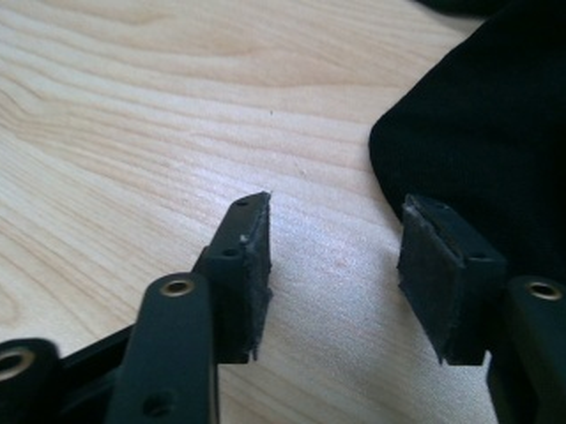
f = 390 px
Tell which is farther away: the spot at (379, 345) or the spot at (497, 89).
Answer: the spot at (497, 89)
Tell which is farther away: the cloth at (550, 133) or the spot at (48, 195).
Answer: the spot at (48, 195)
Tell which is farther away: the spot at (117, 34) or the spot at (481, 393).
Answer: the spot at (117, 34)
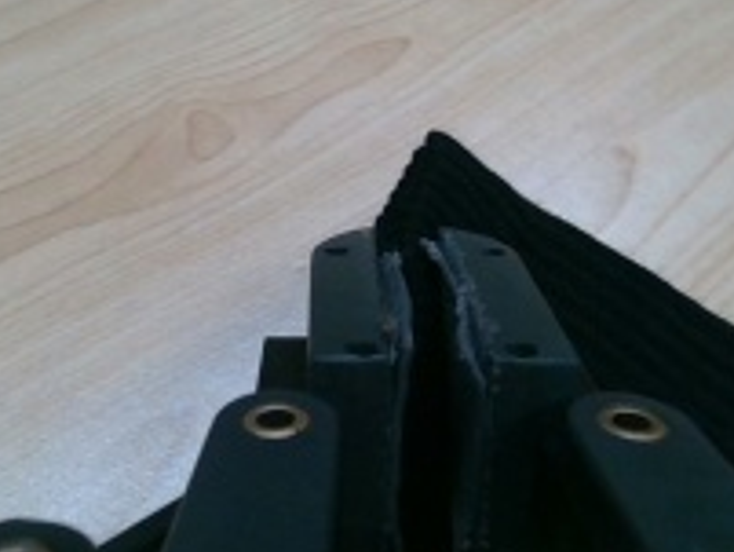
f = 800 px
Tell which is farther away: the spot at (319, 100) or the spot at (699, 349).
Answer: the spot at (319, 100)
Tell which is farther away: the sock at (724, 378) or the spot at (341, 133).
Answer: the spot at (341, 133)
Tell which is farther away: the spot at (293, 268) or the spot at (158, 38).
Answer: the spot at (158, 38)
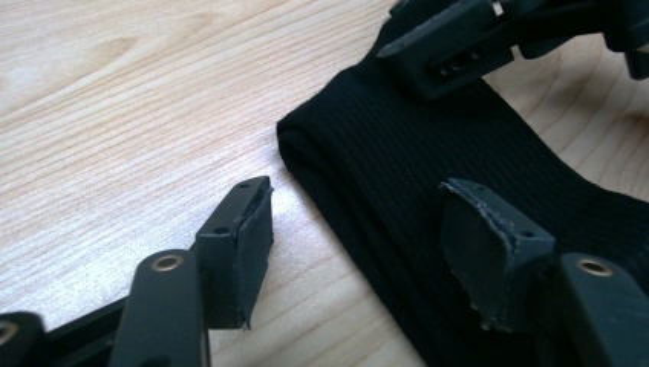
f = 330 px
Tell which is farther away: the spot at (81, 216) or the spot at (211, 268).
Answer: the spot at (81, 216)
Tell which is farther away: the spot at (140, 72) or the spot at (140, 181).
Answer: the spot at (140, 72)
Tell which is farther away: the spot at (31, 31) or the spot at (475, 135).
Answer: the spot at (31, 31)
